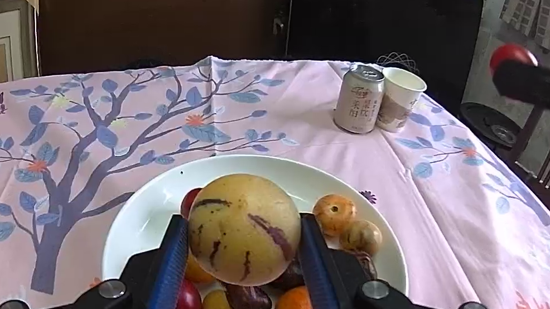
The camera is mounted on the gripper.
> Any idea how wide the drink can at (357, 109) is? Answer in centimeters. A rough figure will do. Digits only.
6
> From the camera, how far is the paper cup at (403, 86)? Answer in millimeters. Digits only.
476
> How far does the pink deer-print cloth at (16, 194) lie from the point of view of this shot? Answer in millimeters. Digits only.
326
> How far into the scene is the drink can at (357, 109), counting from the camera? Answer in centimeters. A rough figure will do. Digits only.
47
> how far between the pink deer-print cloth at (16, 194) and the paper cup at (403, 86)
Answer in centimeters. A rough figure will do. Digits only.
54
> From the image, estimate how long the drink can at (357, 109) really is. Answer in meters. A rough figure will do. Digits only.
0.10
